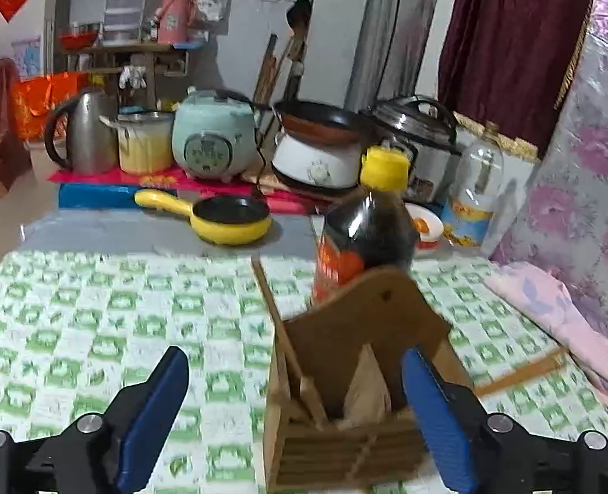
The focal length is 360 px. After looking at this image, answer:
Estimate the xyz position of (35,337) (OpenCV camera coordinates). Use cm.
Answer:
(-33.4, 10.9, 34.3)

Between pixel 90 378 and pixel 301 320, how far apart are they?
0.848ft

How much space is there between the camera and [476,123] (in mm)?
873

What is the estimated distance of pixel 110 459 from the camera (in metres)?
0.059

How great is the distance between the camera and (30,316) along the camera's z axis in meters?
0.372

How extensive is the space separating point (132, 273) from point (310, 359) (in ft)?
1.194

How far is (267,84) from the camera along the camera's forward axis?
7.009 feet

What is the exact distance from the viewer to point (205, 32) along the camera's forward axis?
6.053ft

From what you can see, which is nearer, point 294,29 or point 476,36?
point 476,36

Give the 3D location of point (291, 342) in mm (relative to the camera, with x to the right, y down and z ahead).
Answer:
(-9, 67, 244)

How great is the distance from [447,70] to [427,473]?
101.0 cm

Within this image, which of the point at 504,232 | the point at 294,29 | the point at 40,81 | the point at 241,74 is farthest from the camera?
the point at 241,74

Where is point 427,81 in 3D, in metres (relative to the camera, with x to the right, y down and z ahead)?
(0.433, -0.582, 1.108)

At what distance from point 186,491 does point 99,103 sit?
88.8 centimetres

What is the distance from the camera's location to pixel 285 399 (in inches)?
7.89

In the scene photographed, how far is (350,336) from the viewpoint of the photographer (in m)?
0.253

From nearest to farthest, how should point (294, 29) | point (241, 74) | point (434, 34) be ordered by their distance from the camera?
point (434, 34)
point (294, 29)
point (241, 74)

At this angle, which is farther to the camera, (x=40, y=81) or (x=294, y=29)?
(x=294, y=29)

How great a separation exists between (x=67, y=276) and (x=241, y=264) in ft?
0.926

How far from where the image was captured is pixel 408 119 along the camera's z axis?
33.61 inches

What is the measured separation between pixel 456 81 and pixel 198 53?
1724mm

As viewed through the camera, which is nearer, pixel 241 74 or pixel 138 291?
pixel 138 291

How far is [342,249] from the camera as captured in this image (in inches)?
9.83
